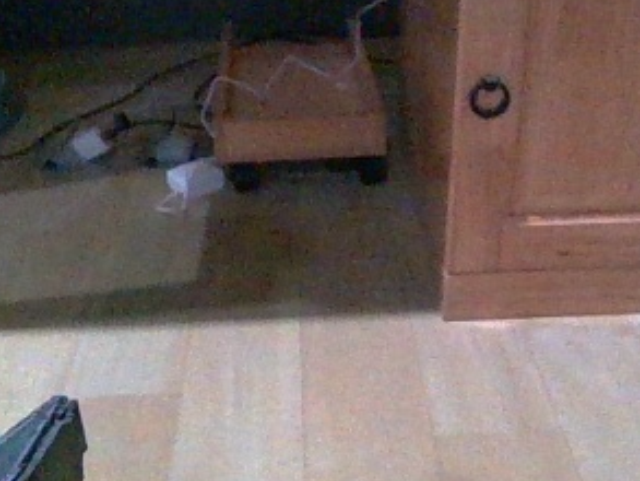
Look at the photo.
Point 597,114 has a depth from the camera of ninety-one centimetres.
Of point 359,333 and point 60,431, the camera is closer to point 60,431.
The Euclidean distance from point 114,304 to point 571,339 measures fifty-four centimetres.
